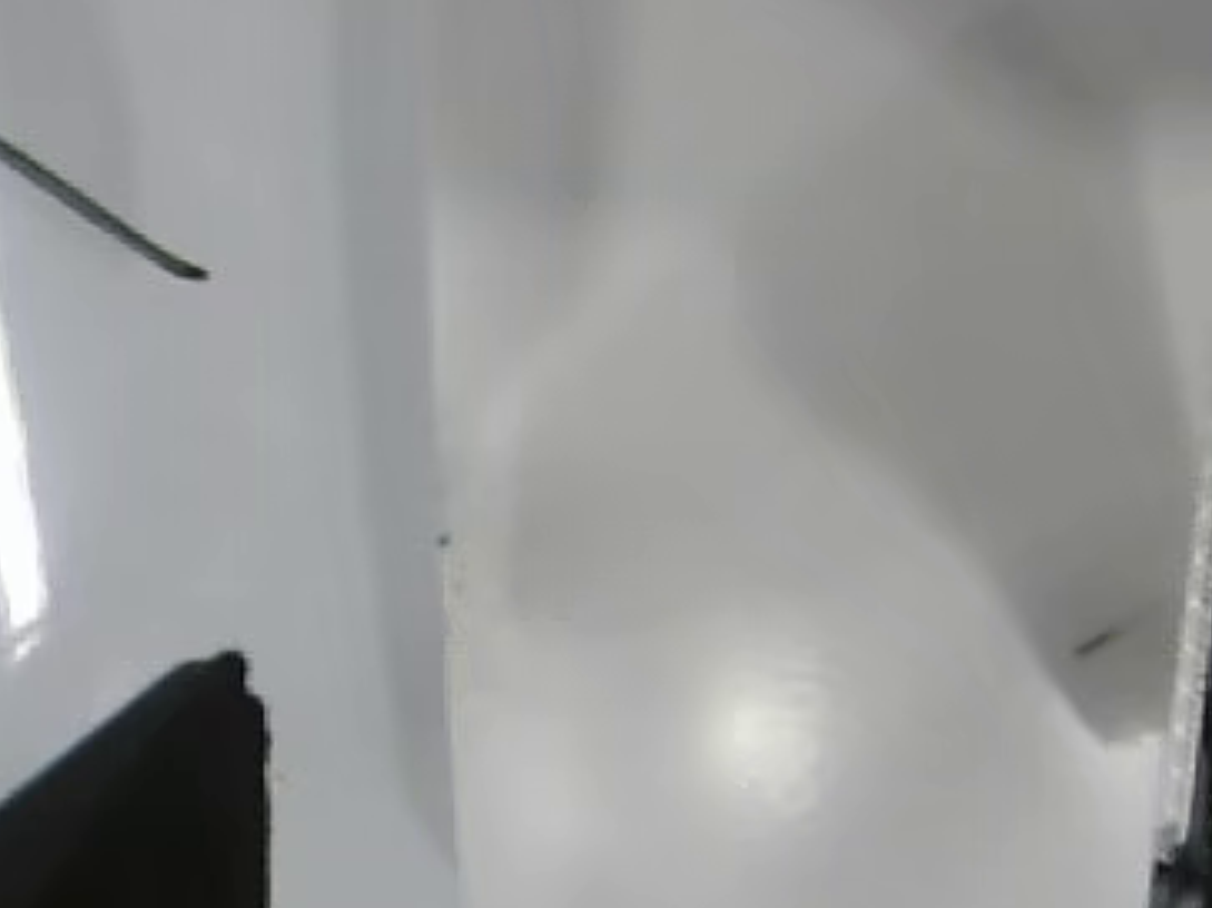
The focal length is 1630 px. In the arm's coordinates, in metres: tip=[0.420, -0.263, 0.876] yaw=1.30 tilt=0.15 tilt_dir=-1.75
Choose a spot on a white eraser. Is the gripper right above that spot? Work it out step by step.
White eraser: pixel (819, 512)
Where the gripper would land: (752, 636)
Offset right in the image ≈ 0.005 m
Offset up in the image ≈ 0.012 m
Image right, in the arm's axes = (cos(yaw), sin(yaw)) = (cos(1.30), sin(1.30)) = (0.267, 0.964)
Image up, in the arm's axes = (-sin(yaw), cos(yaw)) = (-0.964, 0.267)
Move = offset right × image right + offset up × image up = 0.005 × (0.267, 0.964) + 0.012 × (-0.964, 0.267) = (-0.010, 0.008) m
Goal = tip + move = (0.420, -0.263) + (-0.010, 0.008) = (0.410, -0.255) m
Length of the move = √((-0.010)² + 0.008²) = 0.013 m
Lined up (within 0.02 m)? 0.013 < 0.02, so yes
